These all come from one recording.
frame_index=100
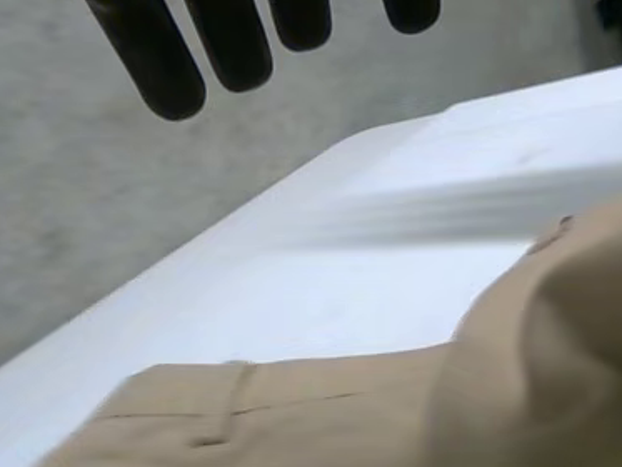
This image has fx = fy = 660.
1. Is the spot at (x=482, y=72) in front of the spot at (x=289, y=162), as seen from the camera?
No.
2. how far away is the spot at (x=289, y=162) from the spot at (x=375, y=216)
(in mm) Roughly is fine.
338mm.
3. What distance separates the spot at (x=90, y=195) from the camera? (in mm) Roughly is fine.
683mm.
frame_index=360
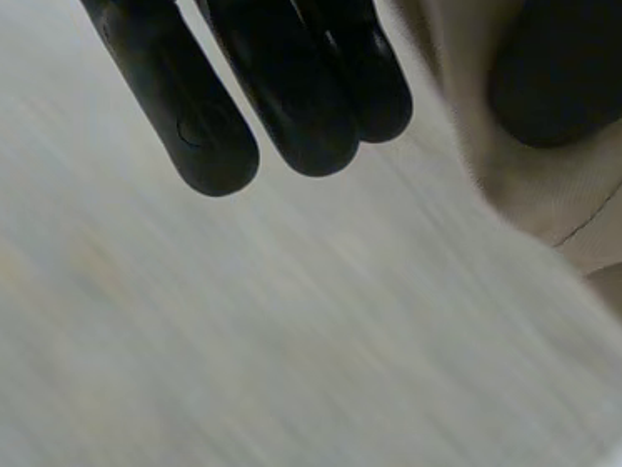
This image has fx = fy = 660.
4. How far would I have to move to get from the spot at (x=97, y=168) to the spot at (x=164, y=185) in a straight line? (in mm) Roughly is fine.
53mm.
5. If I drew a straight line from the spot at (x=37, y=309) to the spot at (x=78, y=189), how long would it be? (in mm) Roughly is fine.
96mm.
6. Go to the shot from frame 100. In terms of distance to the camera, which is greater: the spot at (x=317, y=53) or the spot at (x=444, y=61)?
The spot at (x=444, y=61).
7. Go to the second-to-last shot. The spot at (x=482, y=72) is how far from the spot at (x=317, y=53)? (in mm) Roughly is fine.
440mm.
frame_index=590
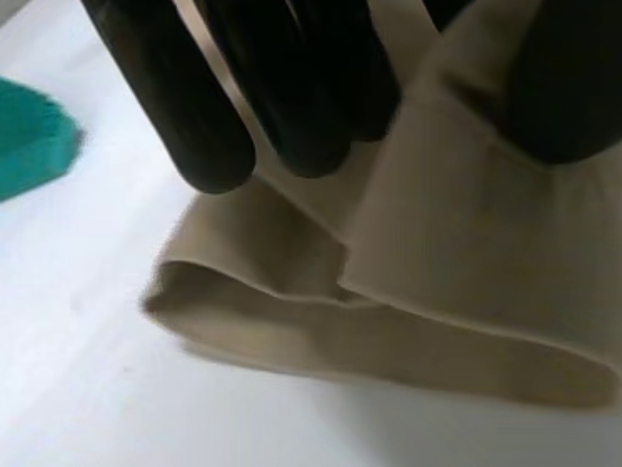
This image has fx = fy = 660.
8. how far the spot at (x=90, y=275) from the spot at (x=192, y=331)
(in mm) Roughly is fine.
75mm.
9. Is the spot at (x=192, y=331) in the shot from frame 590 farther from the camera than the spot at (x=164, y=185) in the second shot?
No.
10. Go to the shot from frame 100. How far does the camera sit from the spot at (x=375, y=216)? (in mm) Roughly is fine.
542mm.
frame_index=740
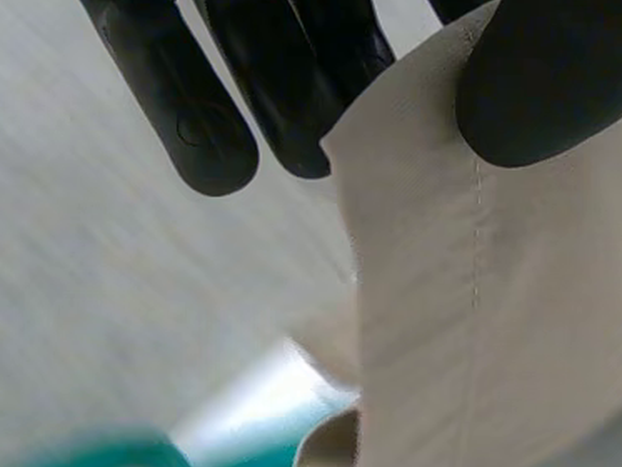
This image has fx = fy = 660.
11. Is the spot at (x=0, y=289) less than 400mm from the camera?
No.
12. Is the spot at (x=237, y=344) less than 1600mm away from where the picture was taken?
Yes.
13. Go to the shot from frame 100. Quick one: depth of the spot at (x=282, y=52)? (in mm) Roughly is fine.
862mm.
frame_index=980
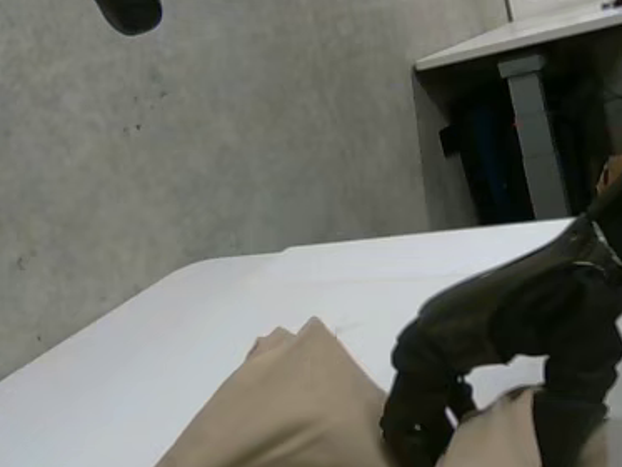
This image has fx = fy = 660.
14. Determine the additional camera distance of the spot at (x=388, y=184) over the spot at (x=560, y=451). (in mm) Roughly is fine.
1275mm.
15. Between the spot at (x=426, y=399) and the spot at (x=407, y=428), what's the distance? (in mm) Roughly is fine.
22mm.
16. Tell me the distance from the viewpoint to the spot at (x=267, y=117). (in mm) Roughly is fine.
1180mm.
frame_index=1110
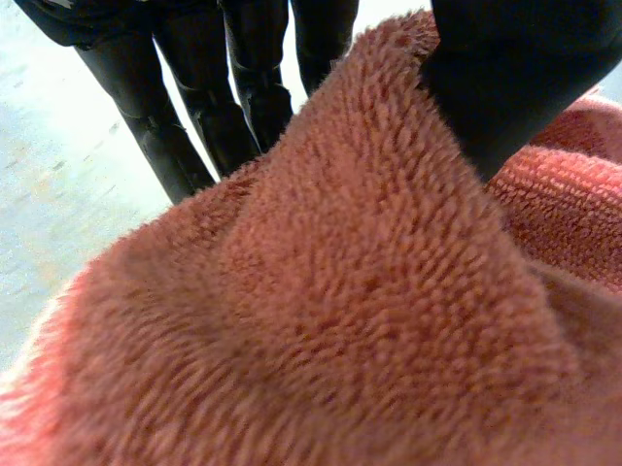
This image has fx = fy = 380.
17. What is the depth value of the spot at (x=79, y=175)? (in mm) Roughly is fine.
579mm.
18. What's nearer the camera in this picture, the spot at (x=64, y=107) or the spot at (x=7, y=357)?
The spot at (x=7, y=357).
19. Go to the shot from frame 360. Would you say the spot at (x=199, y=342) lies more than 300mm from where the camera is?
Yes.
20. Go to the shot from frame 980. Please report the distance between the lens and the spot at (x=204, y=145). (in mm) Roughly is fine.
1042mm.
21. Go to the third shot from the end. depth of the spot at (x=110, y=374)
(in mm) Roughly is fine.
601mm.
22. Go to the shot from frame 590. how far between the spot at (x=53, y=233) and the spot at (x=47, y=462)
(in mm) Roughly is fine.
110mm.
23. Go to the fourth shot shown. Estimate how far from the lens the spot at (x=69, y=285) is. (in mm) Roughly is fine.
589mm.
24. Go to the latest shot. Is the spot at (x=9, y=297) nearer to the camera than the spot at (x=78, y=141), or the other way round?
The spot at (x=9, y=297).
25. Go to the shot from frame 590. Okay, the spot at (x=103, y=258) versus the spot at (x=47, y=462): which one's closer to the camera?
The spot at (x=47, y=462).
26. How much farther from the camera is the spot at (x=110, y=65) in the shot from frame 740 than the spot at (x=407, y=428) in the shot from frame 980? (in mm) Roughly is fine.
265mm.
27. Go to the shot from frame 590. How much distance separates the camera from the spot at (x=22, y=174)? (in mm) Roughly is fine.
318mm.
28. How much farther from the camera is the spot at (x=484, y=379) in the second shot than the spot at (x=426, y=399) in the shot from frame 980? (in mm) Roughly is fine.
234mm.
